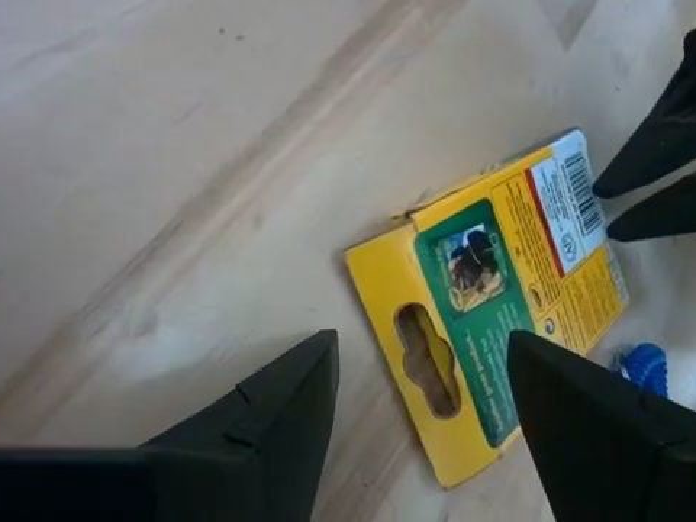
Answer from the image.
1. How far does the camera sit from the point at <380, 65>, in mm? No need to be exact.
120 millimetres
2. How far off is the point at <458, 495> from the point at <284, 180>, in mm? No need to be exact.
93 millimetres
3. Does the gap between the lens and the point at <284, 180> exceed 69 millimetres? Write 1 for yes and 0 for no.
1
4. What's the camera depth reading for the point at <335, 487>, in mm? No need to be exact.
102 millimetres
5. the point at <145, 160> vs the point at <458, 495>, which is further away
the point at <458, 495>
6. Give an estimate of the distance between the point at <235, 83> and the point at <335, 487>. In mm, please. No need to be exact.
88 millimetres
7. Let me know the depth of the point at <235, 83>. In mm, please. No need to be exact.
97 millimetres
